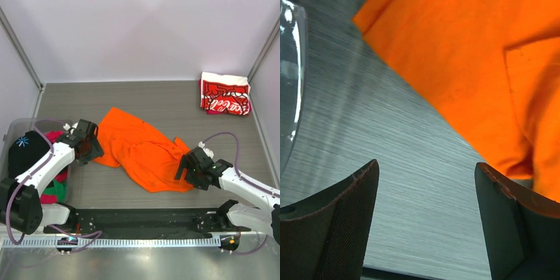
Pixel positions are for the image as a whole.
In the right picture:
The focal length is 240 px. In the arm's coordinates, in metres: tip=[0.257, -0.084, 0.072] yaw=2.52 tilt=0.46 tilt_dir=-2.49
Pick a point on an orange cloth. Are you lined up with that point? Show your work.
Orange cloth: at (531, 70)
Where the gripper would land: (418, 128)
Error right in the picture: about 0.093 m
Error up in the picture: about 0.048 m
Picture right, in the arm's axes = (cos(yaw), sin(yaw)) = (cos(2.52), sin(2.52)) = (-0.813, 0.582)
Picture up, in the arm's axes = (-sin(yaw), cos(yaw)) = (-0.582, -0.813)
Move = error right * picture right + error up * picture up = 0.093 * (-0.813, 0.582) + 0.048 * (-0.582, -0.813) = (-0.104, 0.015) m
Target = tip + move = (0.257, -0.084) + (-0.104, 0.015) = (0.153, -0.069) m
Length of the move = sqrt((-0.104)^2 + 0.015^2) = 0.105 m
Lined up (within 0.02 m)? 0.105 >= 0.02, so no
